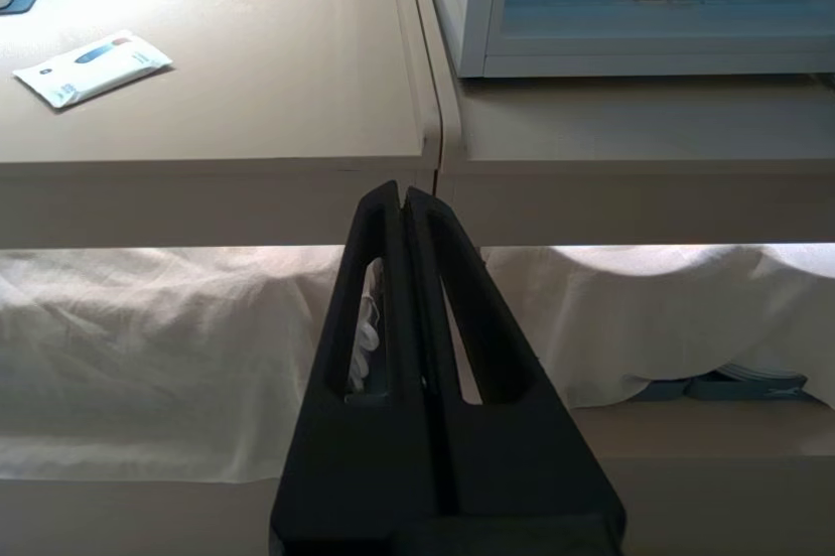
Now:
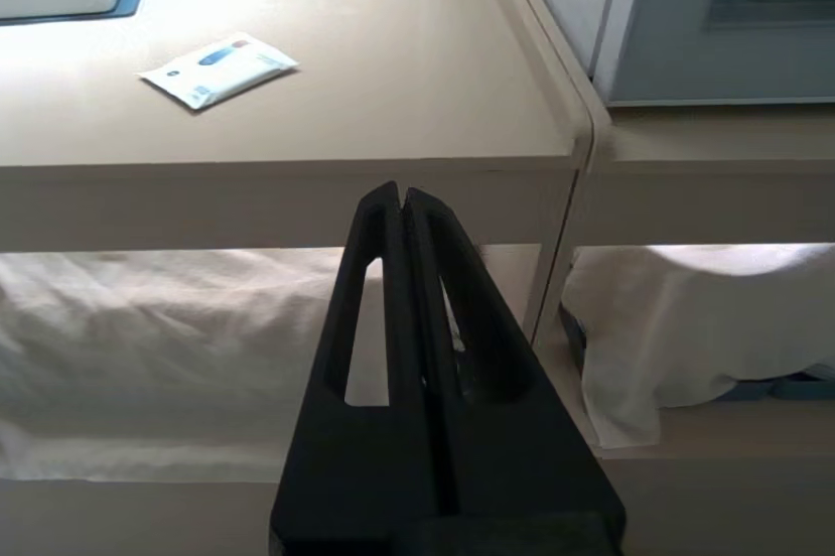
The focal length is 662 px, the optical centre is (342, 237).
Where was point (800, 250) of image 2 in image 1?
[703, 251]
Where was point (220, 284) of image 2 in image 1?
[126, 282]
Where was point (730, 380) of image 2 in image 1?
[641, 380]
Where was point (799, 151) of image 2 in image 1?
[657, 152]
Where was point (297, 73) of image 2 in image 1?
[172, 71]
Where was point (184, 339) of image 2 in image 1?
[89, 337]
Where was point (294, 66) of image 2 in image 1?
[168, 65]
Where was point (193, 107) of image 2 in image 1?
[56, 105]
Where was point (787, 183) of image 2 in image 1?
[647, 184]
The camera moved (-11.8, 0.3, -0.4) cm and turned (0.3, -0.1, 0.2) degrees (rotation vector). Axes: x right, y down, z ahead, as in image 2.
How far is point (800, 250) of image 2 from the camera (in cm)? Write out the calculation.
Match in image 1: (703, 251)
Lens distortion: small
With the camera's turn undone = (703, 251) rotated by (-0.3, 0.1, -0.2) degrees = (705, 253)
Disparity in x = 705 − 800 = -95 px
Pixels from centre = 705 − 342 = 363 px
Depth = (focal length × move right − pixels from centre × move ahead) ÷ disparity = (662 × (-11.8) − 363 × (-0.4)) ÷ (-95) = (-7811.6 − (-145.2)) ÷ (-95) = -7666.4 ÷ (-95) = 80.7 cm
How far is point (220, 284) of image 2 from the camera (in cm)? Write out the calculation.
Match in image 1: (126, 282)
Lens distortion: small
With the camera's turn undone = (126, 282) rotated by (-0.3, 0.1, -0.2) degrees = (127, 286)
Disparity in x = 127 − 220 = -93 px
Pixels from centre = 127 − 342 = -215 px
Depth = (focal length × move right − pixels from centre × move ahead) ÷ disparity = (662 × (-11.8) − (-215) × (-0.4)) ÷ (-93) = (-7811.6 − 86) ÷ (-93) = -7897.6 ÷ (-93) = 84.9 cm
